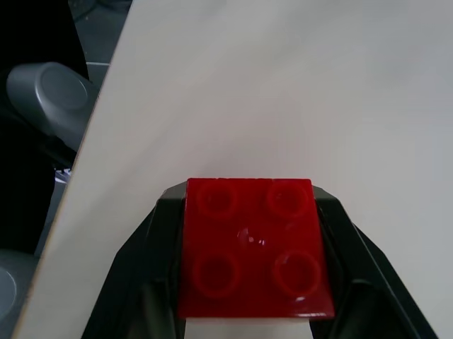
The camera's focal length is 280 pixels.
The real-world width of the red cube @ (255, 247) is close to 3.3 centimetres.
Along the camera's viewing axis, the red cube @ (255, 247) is 6.4 centimetres out.
